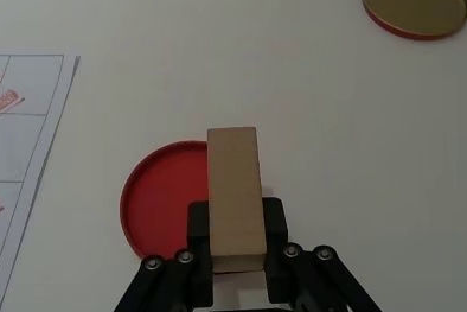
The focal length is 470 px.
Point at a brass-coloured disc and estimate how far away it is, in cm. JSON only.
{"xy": [414, 0], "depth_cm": 30.1}
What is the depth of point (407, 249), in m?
0.214
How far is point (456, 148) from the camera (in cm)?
24.3
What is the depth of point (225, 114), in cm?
25.6
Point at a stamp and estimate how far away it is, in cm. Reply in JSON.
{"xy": [235, 193], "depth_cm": 16.4}
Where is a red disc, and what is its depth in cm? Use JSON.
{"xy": [159, 207], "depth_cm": 21.9}
